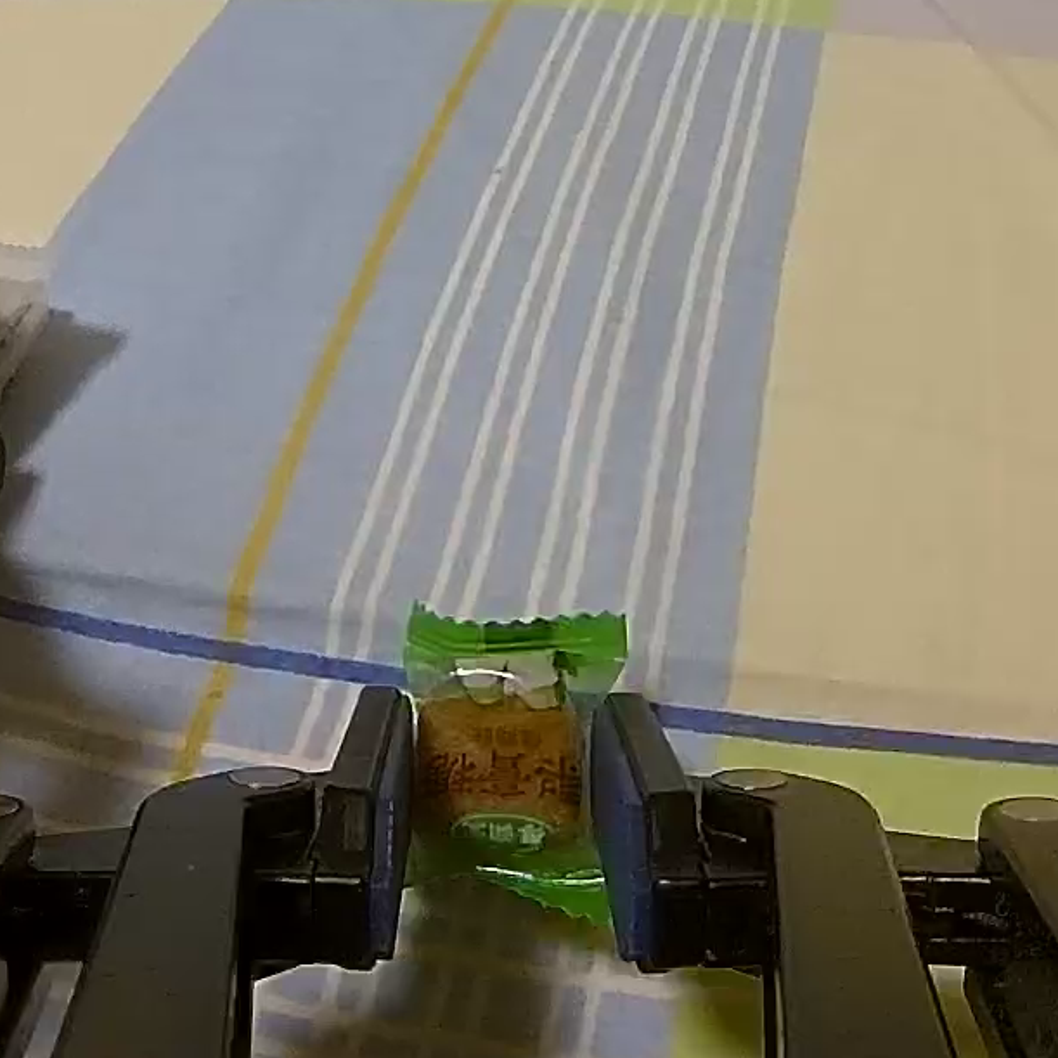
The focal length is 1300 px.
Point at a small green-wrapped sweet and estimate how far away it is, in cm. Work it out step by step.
Location: (508, 696)
Edges: (499, 883), (517, 620)
Apparent size = sqrt((517 - 499)^2 + (883 - 620)^2) = 264 px
Real size: about 3.1 cm
Depth = focal length * real size / apparent size = 1300 * 3.1 / 264 = 15.3 cm
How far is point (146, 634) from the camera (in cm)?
19.6
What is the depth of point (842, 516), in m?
0.20
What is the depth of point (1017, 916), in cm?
7.8
